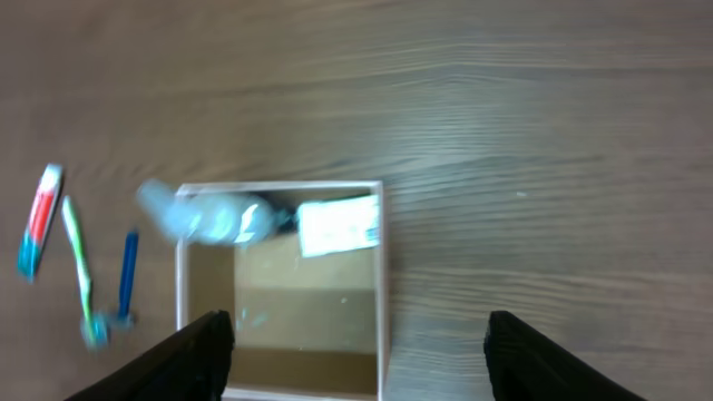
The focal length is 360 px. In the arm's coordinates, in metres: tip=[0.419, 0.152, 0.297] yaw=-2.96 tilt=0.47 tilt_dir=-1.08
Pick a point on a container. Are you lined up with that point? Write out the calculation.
Container: at (305, 304)
Going straight down, the gripper lands at: (396, 236)
Gap right in the image ≈ -0.103 m
Gap up in the image ≈ -0.080 m
Image right, in the arm's axes = (cos(yaw), sin(yaw)) = (cos(-2.96), sin(-2.96)) = (-0.984, -0.181)
Image up, in the arm's axes = (-sin(yaw), cos(yaw)) = (0.181, -0.984)
Move = gap right × image right + gap up × image up = -0.103 × (-0.984, -0.181) + (-0.080) × (0.181, -0.984) = (0.087, 0.097) m
New position = tip + move = (0.419, 0.152) + (0.087, 0.097) = (0.506, 0.249) m
Distance to move = √(0.087² + 0.097²) = 0.130 m
Lined up (within 0.02 m)? 0.130 ≥ 0.02, so no
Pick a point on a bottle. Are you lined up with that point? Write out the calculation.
Bottle: at (212, 218)
Going straight down, the gripper lands at: (396, 236)
Gap right in the image ≈ -0.142 m
Gap up in the image ≈ 0.022 m
Image right, in the arm's axes = (cos(yaw), sin(yaw)) = (cos(-2.96), sin(-2.96)) = (-0.984, -0.181)
Image up, in the arm's axes = (-sin(yaw), cos(yaw)) = (0.181, -0.984)
Move = gap right × image right + gap up × image up = -0.142 × (-0.984, -0.181) + 0.022 × (0.181, -0.984) = (0.144, 0.004) m
New position = tip + move = (0.419, 0.152) + (0.144, 0.004) = (0.563, 0.156) m
Distance to move = √(0.144² + 0.004²) = 0.144 m
Lined up (within 0.02 m)? 0.144 ≥ 0.02, so no
